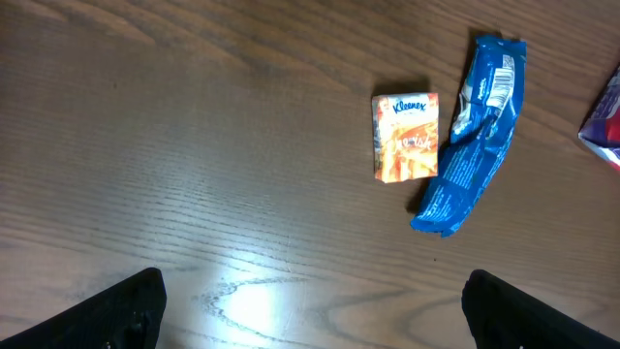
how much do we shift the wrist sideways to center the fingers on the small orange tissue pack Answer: 0.078 metres to the right
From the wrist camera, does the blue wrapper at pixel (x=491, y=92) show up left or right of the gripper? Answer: right
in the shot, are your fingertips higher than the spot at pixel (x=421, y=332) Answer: yes
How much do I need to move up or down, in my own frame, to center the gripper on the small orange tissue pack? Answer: 0.004 metres up
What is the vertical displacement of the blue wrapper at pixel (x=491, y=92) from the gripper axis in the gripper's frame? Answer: 0.017 metres up
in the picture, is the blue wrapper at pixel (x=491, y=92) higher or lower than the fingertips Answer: higher
